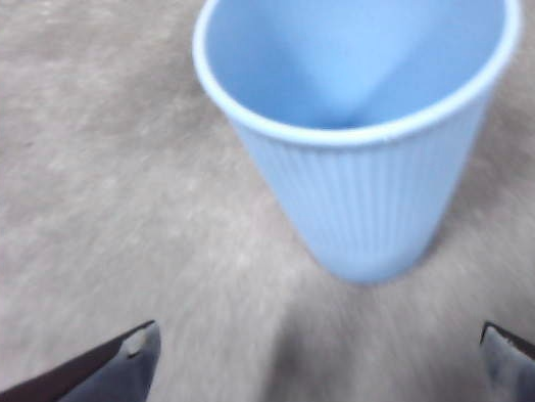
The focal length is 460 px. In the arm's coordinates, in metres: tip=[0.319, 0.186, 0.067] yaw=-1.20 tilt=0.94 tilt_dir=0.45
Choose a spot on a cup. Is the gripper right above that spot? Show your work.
Cup: at (360, 134)
Where the gripper would land: (334, 381)
Offset right in the image ≈ 0.013 m
Offset up in the image ≈ 0.023 m
Image right, in the arm's axes = (cos(yaw), sin(yaw)) = (cos(-1.20), sin(-1.20)) = (0.362, -0.932)
Image up, in the arm's axes = (-sin(yaw), cos(yaw)) = (0.932, 0.362)
Move = offset right × image right + offset up × image up = 0.013 × (0.362, -0.932) + 0.023 × (0.932, 0.362) = (0.026, -0.004) m
New position = tip + move = (0.319, 0.186) + (0.026, -0.004) = (0.345, 0.182) m
Length of the move = √(0.026² + (-0.004)²) = 0.026 m
Lined up (within 0.02 m)? 0.026 ≥ 0.02, so no
